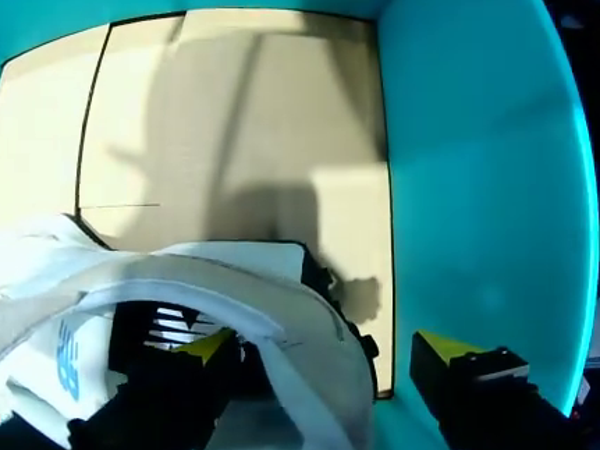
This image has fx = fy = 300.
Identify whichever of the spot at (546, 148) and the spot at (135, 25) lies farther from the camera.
the spot at (135, 25)
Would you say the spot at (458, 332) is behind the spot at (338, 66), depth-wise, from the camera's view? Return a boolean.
false
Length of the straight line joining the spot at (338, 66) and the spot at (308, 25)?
4.2 cm
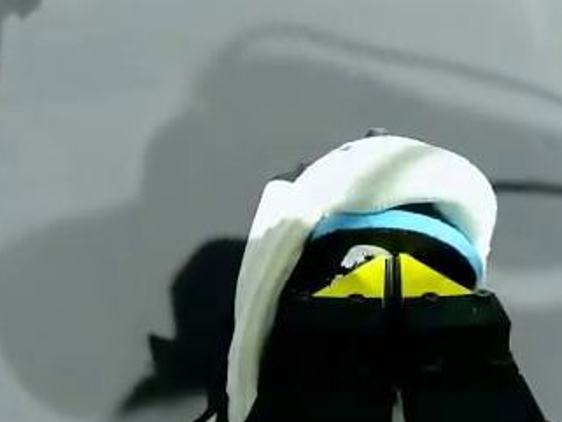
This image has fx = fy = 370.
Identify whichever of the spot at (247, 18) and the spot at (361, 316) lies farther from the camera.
the spot at (247, 18)
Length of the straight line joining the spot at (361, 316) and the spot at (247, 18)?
19.5 cm
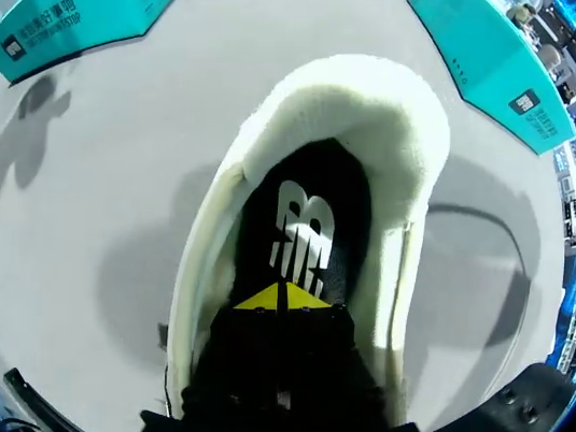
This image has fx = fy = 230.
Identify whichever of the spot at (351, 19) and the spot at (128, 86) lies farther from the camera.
the spot at (351, 19)
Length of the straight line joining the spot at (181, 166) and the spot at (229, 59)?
11.1 cm
